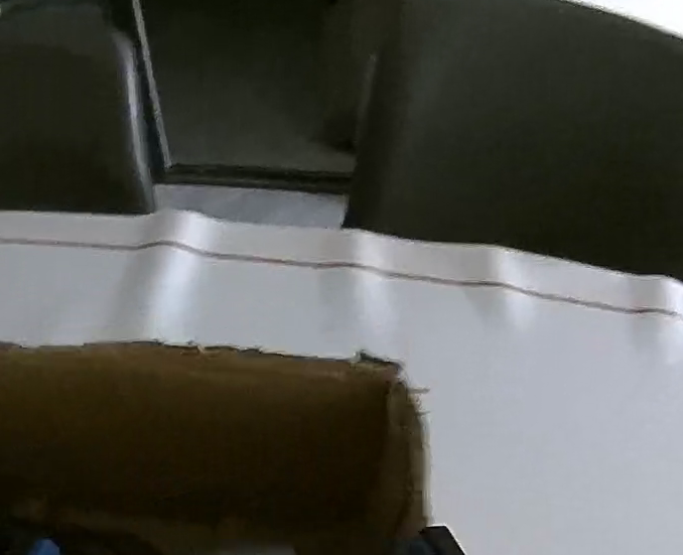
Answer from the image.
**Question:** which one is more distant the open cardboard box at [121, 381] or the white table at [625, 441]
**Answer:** Farther: the white table

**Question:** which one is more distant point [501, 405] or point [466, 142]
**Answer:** Farther: point [466, 142]

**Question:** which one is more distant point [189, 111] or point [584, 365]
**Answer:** Farther: point [189, 111]

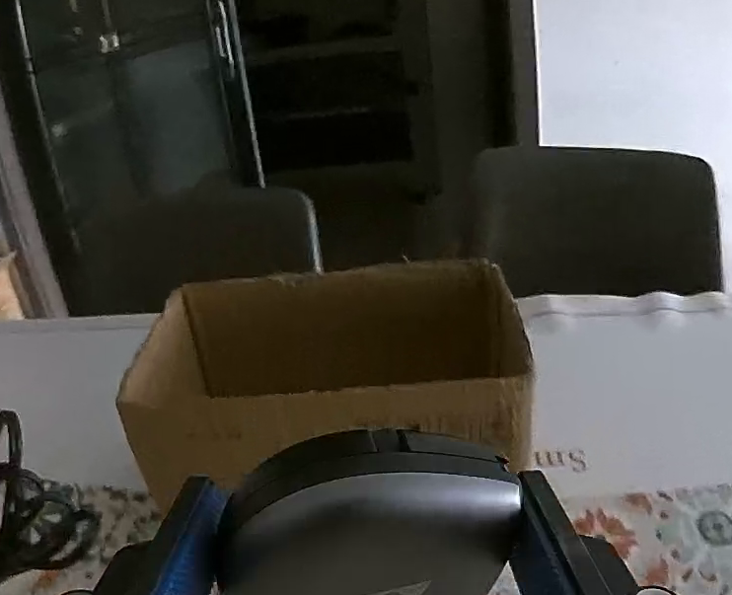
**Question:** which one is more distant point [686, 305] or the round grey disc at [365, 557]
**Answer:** Farther: point [686, 305]

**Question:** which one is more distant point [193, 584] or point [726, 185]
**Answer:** Farther: point [726, 185]

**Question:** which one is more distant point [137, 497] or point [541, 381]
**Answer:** Farther: point [541, 381]

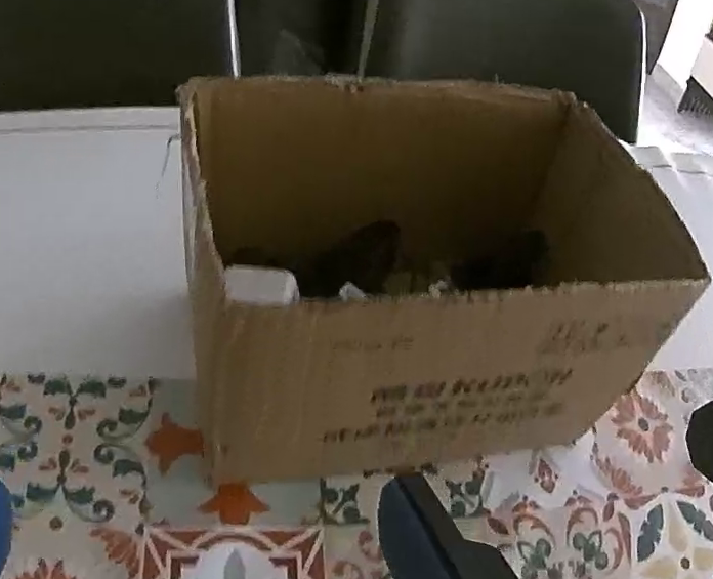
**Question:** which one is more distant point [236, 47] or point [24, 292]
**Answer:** Farther: point [236, 47]

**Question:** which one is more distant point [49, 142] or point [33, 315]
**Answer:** Farther: point [49, 142]

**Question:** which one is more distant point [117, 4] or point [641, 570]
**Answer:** Farther: point [117, 4]

